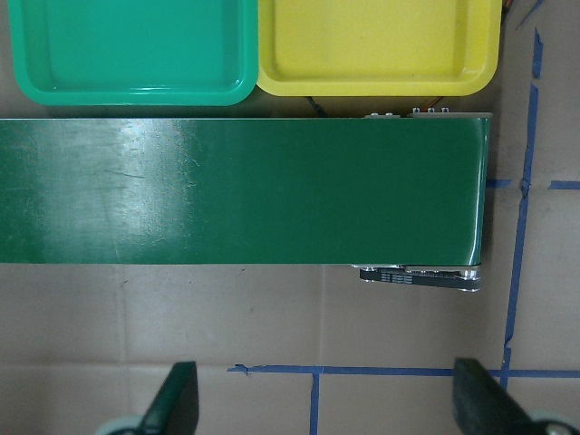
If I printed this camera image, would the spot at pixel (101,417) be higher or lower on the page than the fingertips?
Lower
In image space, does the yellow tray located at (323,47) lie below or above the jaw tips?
Above
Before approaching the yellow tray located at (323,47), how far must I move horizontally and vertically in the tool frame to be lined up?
Right 0.8 in / up 8.6 in
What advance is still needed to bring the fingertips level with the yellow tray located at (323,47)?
Roughly 12.8 in
